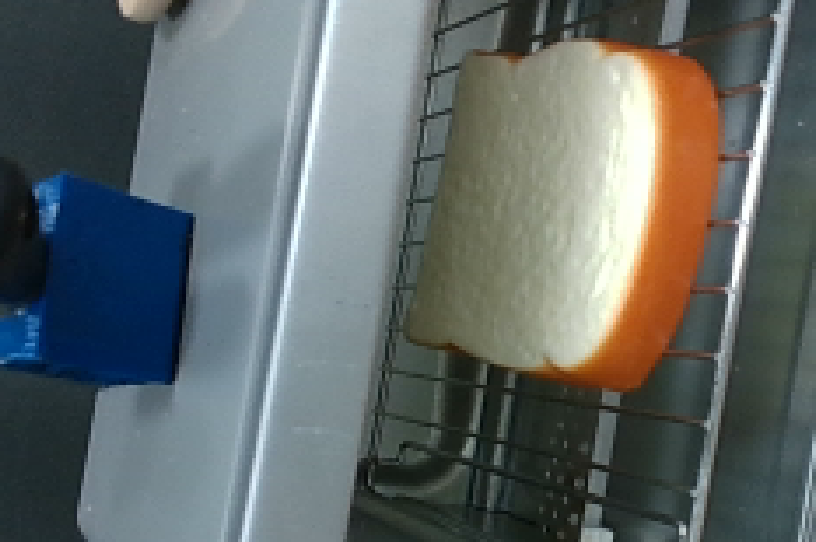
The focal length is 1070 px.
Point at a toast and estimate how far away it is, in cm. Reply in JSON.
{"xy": [558, 208], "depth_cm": 31.4}
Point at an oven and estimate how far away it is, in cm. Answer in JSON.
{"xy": [260, 470], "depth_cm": 24.5}
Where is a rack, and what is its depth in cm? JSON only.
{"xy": [646, 435], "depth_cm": 39.2}
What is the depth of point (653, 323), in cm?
28.9
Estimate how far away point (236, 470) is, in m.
0.252
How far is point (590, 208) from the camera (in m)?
0.301
